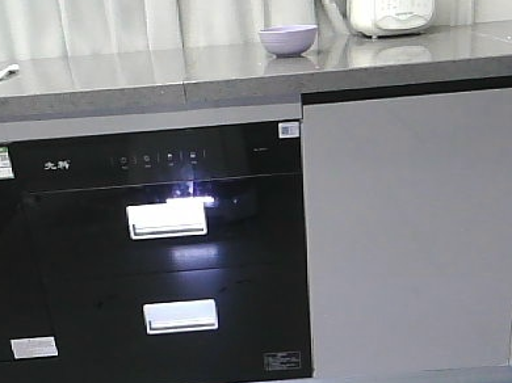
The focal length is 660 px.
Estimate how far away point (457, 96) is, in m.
1.294
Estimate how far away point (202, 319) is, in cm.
151.5
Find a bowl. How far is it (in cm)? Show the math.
Position in the image: (289, 38)
Opposite edges: (262, 42), (316, 40)
Size in pixels = sqrt((316 - 262)^2 + (42 - 40)^2) = 54 px
True size ≈ 11.8 cm
Depth = focal length * true size / size in pixels = 660 * 11.8 / 54 = 144.2 cm
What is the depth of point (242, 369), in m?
1.579
